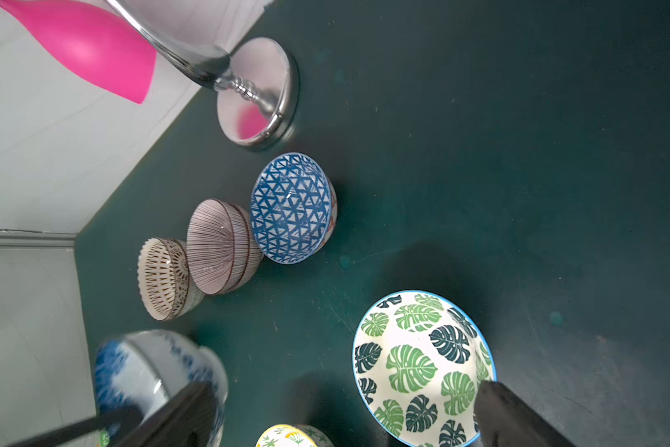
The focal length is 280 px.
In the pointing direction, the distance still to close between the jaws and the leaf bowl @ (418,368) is 135 mm.
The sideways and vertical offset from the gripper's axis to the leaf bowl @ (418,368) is 84 mm right and 140 mm down.
